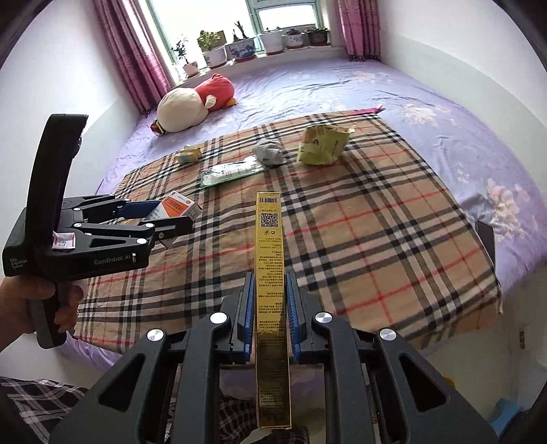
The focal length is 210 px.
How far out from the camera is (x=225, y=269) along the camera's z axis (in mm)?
197

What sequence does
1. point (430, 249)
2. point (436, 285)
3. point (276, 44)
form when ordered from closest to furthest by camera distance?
point (436, 285) → point (430, 249) → point (276, 44)

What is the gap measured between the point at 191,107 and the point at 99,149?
0.657 m

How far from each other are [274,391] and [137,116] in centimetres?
192.9

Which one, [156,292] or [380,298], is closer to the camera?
[380,298]

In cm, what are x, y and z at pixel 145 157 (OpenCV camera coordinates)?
(-71.0, -37.9, 97.7)

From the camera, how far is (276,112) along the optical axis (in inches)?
36.26

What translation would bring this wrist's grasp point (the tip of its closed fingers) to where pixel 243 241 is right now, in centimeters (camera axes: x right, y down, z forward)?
(-3.1, -2.0, 8.4)

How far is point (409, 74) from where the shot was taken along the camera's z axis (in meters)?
0.973

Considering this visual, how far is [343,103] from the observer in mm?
877

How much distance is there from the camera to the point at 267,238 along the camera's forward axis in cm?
13.2

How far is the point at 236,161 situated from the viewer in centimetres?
31.1

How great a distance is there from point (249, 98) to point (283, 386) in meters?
1.333

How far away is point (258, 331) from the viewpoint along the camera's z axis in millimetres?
100

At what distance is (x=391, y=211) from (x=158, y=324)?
265 millimetres

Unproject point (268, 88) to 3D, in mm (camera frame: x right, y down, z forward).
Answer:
(-29, -885, 1154)

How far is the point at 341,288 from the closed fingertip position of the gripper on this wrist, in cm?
6.6

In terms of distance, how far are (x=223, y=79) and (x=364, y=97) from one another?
2.634 ft

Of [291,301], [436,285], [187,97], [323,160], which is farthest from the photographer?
[187,97]

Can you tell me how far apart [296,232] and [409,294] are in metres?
0.122

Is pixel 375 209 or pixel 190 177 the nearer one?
pixel 375 209

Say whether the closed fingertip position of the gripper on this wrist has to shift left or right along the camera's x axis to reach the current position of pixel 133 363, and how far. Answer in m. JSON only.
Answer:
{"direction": "left", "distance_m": 0.048}

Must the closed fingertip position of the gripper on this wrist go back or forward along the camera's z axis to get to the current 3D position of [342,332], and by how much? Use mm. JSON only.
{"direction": "back", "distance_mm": 61}

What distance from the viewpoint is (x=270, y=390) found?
0.082 meters

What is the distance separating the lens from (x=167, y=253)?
22.5 cm

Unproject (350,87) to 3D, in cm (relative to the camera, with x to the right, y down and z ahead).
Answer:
(46.3, -82.2, 99.6)
